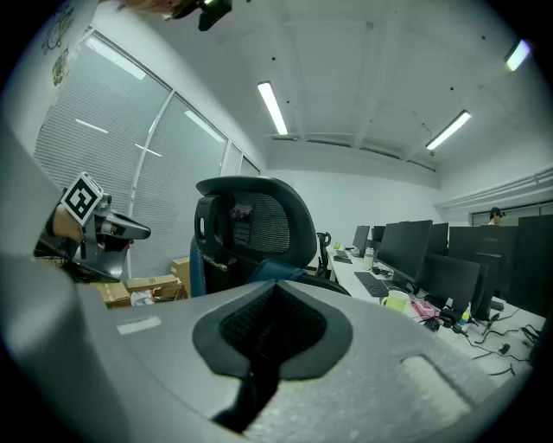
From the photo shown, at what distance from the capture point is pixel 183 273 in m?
1.278

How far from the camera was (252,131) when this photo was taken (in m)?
2.415

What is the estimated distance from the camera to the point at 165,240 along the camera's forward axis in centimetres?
122.7

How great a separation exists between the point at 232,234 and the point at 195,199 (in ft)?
5.419

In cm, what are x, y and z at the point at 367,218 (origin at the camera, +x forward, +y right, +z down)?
(253.7, 199.6, 2.4)

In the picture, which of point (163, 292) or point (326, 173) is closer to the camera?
point (163, 292)

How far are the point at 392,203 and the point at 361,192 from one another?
0.793 m

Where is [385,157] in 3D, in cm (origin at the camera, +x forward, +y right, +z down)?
(252.8, 271.6, -150.3)

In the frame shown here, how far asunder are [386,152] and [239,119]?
3.459 meters

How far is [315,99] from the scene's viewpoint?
183.5 centimetres

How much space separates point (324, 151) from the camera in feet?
9.623

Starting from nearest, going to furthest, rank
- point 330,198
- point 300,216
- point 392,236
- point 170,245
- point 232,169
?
point 300,216 < point 392,236 < point 170,245 < point 232,169 < point 330,198

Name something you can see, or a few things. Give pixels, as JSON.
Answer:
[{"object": "chair", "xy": [251, 229]}]

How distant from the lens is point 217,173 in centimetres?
183.9

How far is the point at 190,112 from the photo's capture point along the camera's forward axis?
1.168 m

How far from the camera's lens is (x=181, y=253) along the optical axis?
4.743ft

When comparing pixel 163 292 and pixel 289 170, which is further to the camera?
pixel 289 170

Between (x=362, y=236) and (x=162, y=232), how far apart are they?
239.3cm
